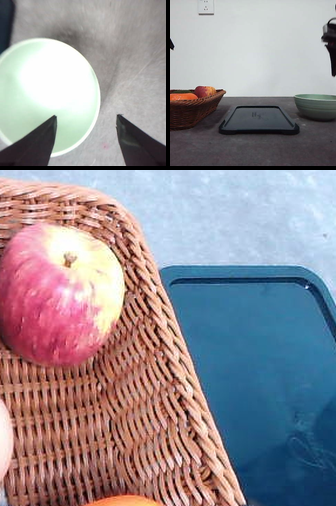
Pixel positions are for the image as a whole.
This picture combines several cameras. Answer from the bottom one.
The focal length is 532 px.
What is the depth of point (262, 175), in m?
0.519
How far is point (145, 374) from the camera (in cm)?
30.5
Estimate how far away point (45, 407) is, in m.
0.310
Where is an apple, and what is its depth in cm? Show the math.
Pixel: (59, 291)
Edge pixels: (48, 365), (68, 228)
Apparent size = sqrt((68 - 48)**2 + (365 - 228)**2) = 138 px
True size ~ 7.6 cm
Depth = focal length * true size / apparent size = 532 * 7.6 / 138 = 29.3 cm
